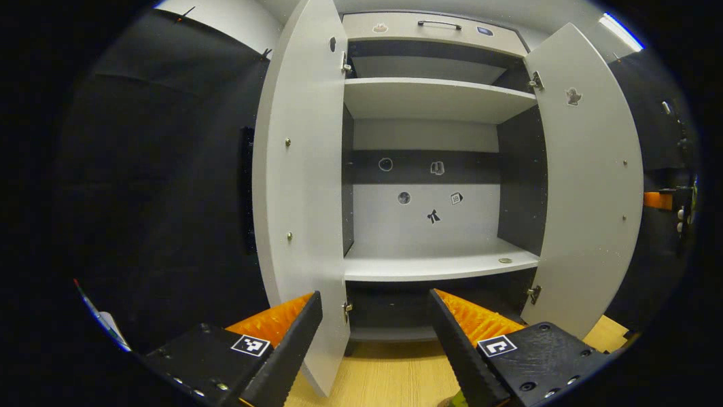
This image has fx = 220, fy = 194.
lens-to-surface at (333,175) distance: 14.0 inches
the surface at (463,102) distance to camera: 17.5 inches
the surface at (463,102) to the surface at (531,114) dist: 7.4 inches
camera depth of the surface at (531,79): 12.6 inches
d(the surface at (454,94), the surface at (457,328)): 19.9 inches
